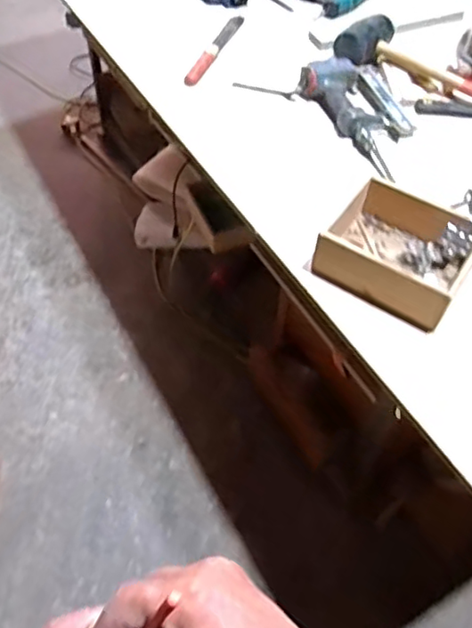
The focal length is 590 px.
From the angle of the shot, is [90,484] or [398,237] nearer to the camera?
[398,237]

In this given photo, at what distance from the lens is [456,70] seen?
47.58 inches

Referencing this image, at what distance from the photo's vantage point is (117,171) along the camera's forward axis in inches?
76.81

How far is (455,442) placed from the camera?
2.608ft

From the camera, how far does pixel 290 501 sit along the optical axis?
1.435 metres

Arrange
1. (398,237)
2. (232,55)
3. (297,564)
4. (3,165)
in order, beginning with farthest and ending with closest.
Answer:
1. (3,165)
2. (297,564)
3. (232,55)
4. (398,237)

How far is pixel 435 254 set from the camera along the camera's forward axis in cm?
92.8

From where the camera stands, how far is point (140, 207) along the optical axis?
188.7cm

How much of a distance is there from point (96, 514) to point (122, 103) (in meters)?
1.343

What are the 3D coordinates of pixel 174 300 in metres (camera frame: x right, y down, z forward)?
(-0.184, -0.042, 1.751)

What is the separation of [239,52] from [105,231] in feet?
2.765

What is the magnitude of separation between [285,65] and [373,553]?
112.9 centimetres

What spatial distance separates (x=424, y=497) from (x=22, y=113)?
6.222ft

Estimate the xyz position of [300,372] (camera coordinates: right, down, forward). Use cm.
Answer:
(15.1, 13.6, 141.9)

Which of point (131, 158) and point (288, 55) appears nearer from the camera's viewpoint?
point (288, 55)

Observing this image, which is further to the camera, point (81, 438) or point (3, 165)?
point (3, 165)

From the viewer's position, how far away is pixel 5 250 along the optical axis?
187.3cm

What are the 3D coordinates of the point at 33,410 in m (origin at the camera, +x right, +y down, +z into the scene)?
(-0.544, 0.258, 1.562)

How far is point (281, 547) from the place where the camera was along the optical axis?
1.405m

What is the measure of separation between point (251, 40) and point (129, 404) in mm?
968

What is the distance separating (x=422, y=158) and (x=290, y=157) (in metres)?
0.237

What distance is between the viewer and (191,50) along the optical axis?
4.090 feet

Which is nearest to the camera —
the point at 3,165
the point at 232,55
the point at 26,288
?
the point at 232,55
